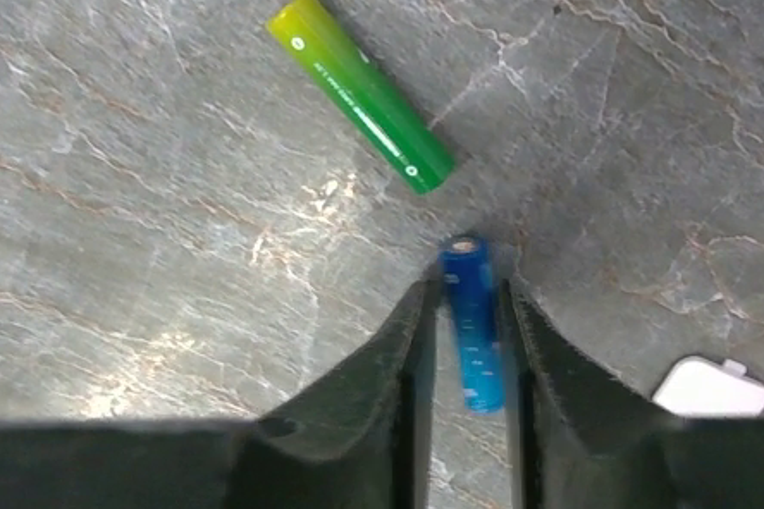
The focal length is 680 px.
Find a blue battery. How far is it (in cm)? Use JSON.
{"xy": [465, 257], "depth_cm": 14.1}
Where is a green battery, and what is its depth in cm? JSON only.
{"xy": [303, 28], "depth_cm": 11.7}
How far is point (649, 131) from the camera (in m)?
0.137
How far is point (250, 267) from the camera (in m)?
0.148
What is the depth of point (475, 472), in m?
0.177
